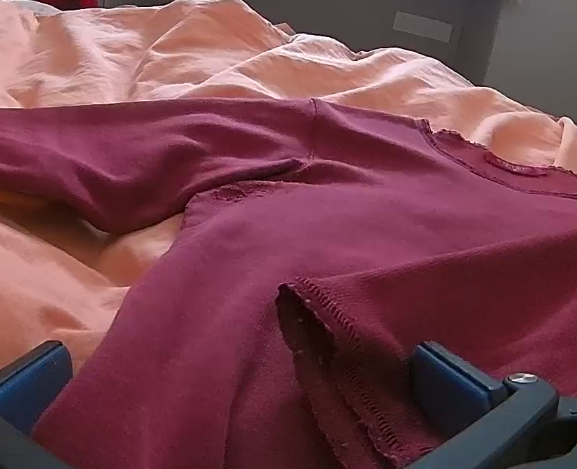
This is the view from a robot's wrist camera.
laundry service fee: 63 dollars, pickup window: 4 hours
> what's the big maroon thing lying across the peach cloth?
it's a long-sleeved shirt.
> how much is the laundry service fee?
63 dollars
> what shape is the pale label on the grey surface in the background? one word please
rectangular
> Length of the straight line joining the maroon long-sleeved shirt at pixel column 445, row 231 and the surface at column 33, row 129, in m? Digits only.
0.254
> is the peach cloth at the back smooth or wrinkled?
wrinkled and bunched up
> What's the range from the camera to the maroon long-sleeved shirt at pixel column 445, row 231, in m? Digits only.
0.279
